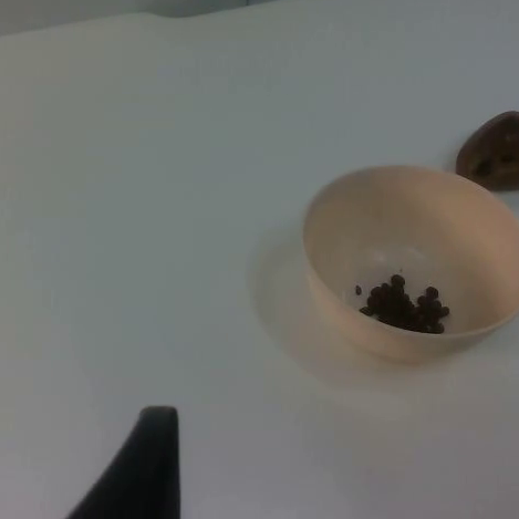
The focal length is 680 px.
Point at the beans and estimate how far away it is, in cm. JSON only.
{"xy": [403, 304], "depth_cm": 45.9}
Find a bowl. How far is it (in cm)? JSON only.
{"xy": [458, 227], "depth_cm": 47.3}
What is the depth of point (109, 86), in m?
0.640
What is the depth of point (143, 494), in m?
0.088
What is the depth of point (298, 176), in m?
0.561
